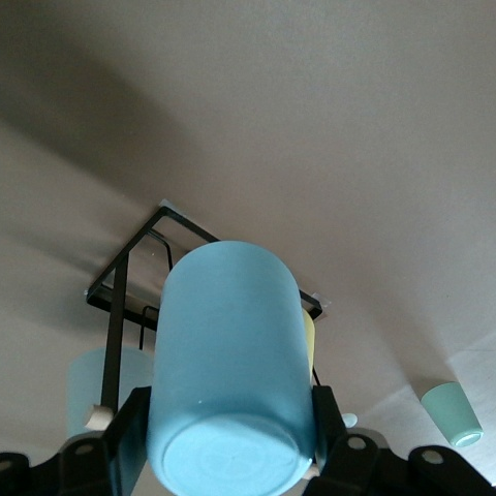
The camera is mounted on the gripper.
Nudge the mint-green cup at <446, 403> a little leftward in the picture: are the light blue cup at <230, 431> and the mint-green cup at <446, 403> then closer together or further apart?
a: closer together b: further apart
a
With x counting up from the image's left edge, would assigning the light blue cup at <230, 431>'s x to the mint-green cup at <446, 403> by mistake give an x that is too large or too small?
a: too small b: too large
a
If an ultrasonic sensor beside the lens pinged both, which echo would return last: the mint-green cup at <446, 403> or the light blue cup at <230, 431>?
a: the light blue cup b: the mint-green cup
b
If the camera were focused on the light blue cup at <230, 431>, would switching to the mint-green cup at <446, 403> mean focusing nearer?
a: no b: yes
a
